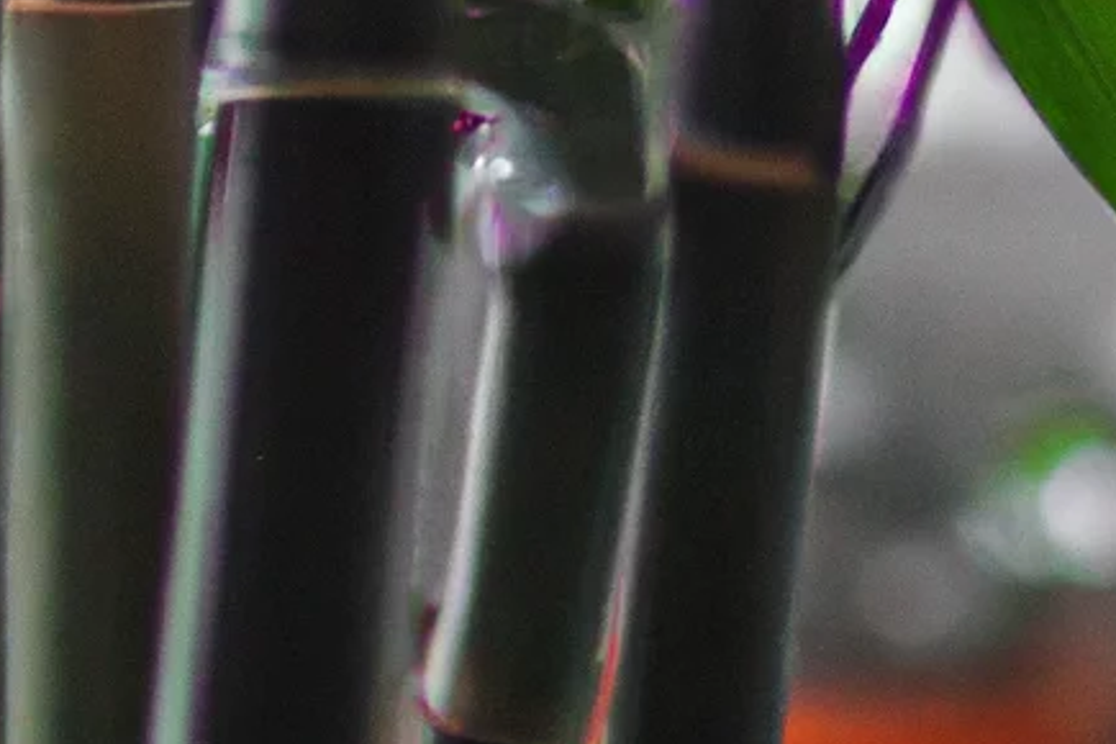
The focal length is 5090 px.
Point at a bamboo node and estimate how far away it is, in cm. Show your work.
Position in the image: (329, 85)
Edge pixels: (203, 83), (468, 88)
Size in the image = √((468 − 203)² + (88 − 83)²) = 265 px
Actual size ≈ 2.8 cm
Distance from the camera = focal length × actual size ÷ size in the image = 5090 × 2.8 ÷ 265 = 53.8 cm
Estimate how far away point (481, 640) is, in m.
0.603
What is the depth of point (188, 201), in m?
0.561
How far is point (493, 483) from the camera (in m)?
0.595
